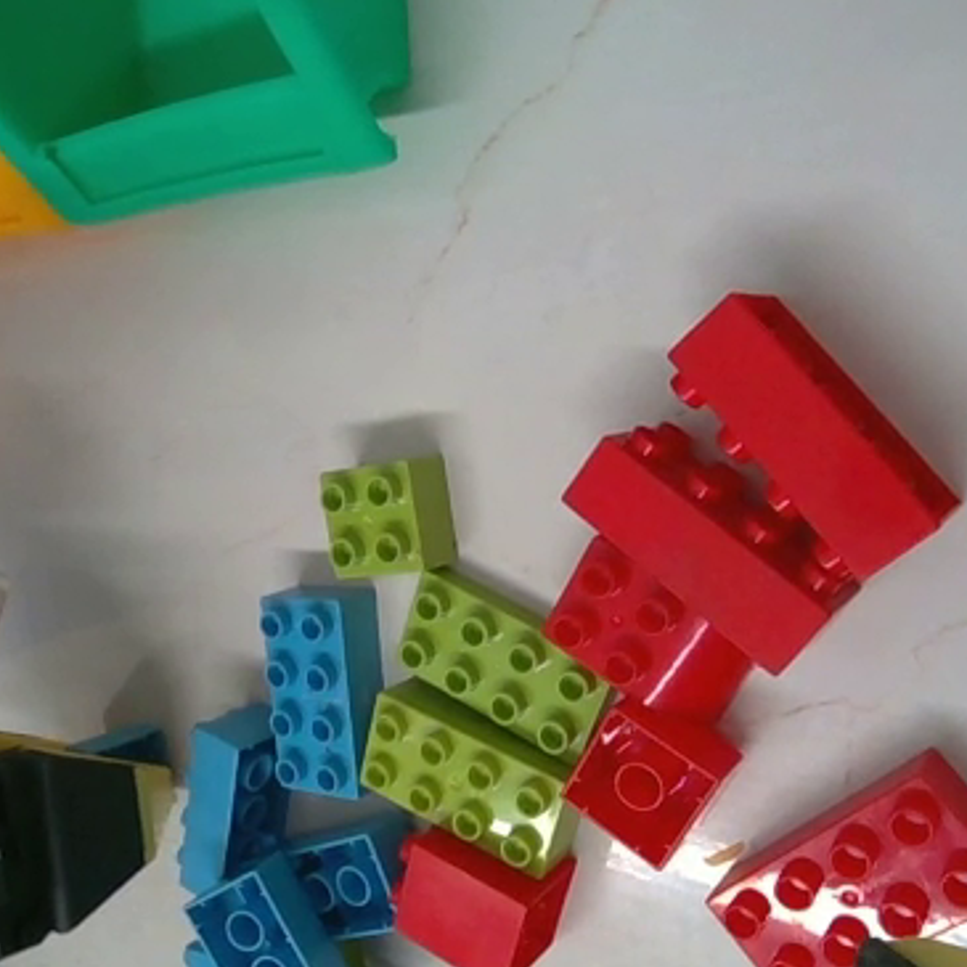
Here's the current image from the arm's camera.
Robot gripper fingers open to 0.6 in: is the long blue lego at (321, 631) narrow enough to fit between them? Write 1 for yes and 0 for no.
0

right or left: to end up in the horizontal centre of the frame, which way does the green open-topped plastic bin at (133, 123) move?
Right

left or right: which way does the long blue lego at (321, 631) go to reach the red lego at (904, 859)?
Right

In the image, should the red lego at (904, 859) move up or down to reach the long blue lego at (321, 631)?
Up

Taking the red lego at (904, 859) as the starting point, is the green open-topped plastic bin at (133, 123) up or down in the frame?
Up

